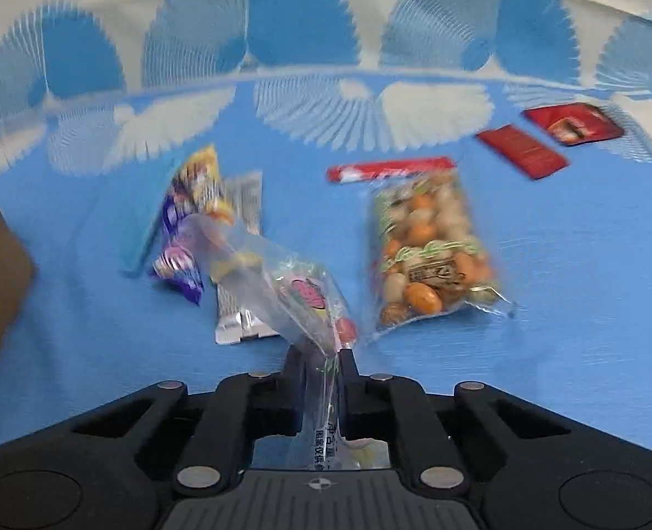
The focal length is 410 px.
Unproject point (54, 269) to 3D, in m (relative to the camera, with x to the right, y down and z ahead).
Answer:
(-0.210, 0.004, 0.272)

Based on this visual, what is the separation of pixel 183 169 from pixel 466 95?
315 mm

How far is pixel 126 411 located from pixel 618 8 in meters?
0.64

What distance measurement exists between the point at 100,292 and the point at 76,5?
1.385ft

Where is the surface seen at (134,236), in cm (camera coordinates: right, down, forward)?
(-14.4, -2.2, 28.8)

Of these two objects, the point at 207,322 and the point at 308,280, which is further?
the point at 207,322

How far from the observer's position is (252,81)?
456 mm

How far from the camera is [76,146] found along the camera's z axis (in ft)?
1.40

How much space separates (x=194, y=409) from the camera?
3.29 inches

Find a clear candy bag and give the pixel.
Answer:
[295,296]

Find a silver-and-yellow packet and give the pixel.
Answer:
(240, 288)

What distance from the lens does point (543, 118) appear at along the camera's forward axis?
0.38 meters

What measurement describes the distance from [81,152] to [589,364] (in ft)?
1.70

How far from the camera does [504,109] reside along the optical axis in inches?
15.49

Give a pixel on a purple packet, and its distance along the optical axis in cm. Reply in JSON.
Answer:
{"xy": [176, 249], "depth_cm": 25.2}

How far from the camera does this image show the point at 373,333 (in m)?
0.21

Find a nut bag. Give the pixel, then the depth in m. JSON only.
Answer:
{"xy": [428, 249], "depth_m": 0.220}

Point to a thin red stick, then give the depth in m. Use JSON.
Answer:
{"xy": [392, 168], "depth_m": 0.322}

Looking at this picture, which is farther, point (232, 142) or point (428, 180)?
point (232, 142)

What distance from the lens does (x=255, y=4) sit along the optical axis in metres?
0.41

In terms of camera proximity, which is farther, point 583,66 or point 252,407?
point 583,66

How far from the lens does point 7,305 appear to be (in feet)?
0.78
